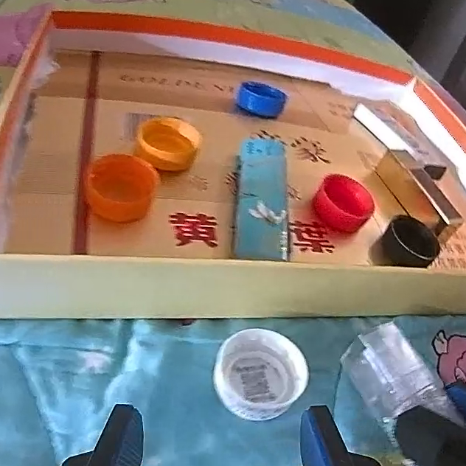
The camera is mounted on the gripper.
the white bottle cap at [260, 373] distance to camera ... 15.1 cm
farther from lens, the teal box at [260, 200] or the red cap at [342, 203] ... The red cap
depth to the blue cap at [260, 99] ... 24.9 cm
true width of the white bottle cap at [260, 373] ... 3.1 cm
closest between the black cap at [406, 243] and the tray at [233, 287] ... The tray
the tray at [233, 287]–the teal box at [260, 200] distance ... 5.8 cm
